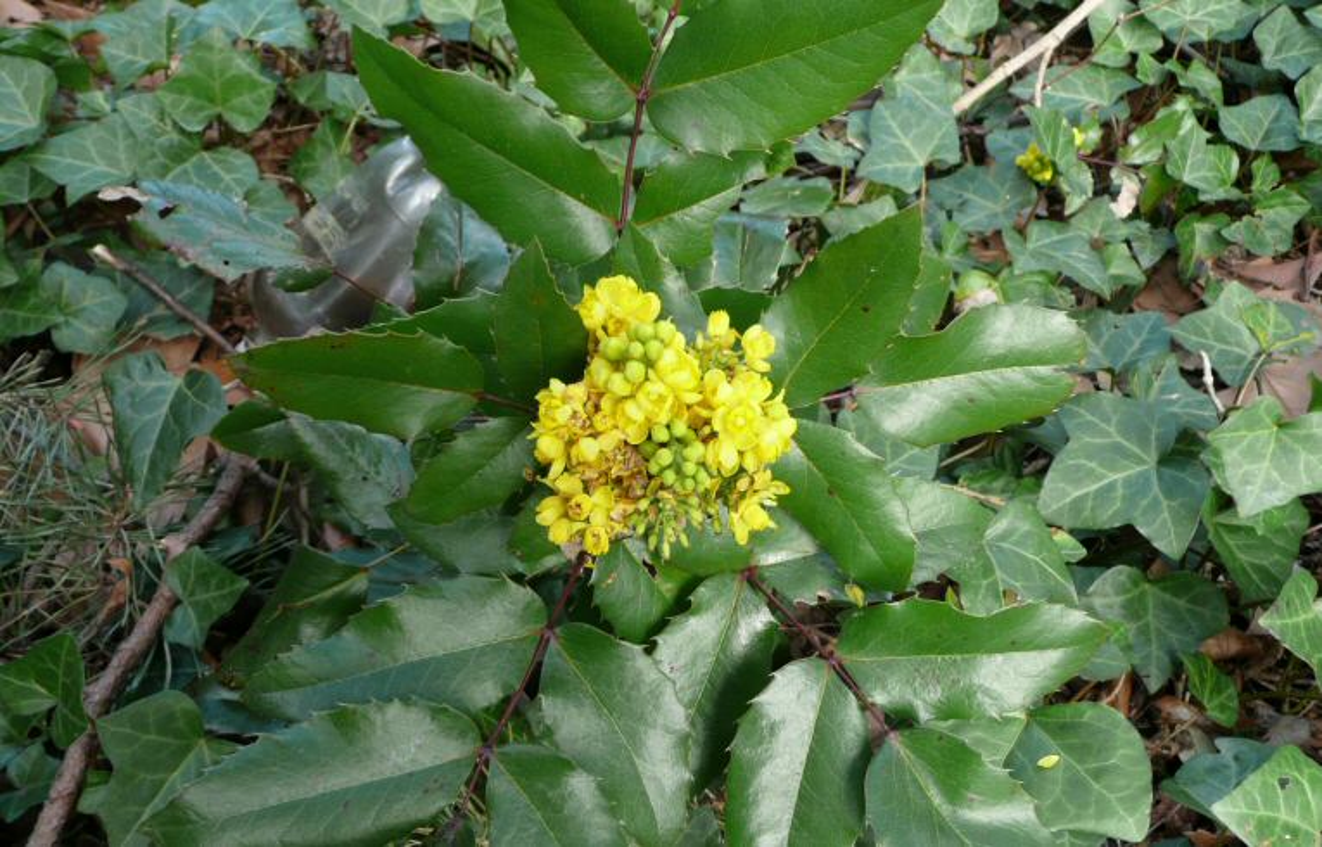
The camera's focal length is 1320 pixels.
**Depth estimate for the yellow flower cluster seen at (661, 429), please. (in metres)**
0.290m.

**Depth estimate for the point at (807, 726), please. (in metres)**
0.340m.

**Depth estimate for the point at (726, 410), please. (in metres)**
0.287m.

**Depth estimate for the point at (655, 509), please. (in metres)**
0.314m.

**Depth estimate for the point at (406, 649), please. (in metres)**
0.333m.

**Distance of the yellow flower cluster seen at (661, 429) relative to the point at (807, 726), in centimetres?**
9.9cm.

